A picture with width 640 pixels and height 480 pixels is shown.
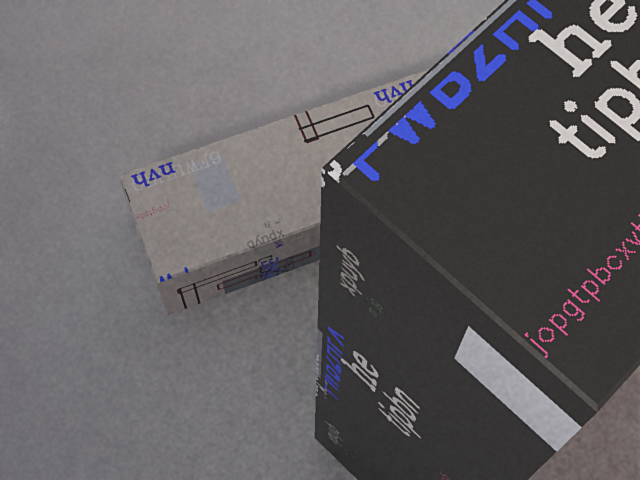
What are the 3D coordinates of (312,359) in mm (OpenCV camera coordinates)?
(-3, 46, 423)

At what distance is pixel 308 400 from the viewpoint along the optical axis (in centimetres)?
41.7

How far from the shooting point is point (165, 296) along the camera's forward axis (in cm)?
41.0

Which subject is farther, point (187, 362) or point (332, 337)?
point (187, 362)

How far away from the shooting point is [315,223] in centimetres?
40.4

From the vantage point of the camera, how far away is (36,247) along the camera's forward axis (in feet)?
1.44

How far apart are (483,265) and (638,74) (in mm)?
49

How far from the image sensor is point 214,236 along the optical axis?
0.40 m

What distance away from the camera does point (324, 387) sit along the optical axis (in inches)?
13.12

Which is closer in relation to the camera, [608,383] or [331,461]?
[608,383]

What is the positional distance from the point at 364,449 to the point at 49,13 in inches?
9.72

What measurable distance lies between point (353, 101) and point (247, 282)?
8.1 centimetres

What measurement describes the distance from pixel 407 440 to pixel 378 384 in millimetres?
28

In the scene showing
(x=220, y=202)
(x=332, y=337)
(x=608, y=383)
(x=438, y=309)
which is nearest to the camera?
(x=608, y=383)

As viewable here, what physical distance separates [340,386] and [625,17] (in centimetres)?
14.4

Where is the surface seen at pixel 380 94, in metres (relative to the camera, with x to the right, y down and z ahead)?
(0.023, -0.056, 0.425)

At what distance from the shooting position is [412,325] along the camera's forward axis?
225mm

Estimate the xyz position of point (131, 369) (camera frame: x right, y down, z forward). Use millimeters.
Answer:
(-72, 49, 421)

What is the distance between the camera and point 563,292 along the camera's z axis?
190 mm

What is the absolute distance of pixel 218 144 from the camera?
16.38 inches

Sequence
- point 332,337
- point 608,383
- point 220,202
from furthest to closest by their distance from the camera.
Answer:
1. point 220,202
2. point 332,337
3. point 608,383

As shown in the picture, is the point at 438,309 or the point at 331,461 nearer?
the point at 438,309
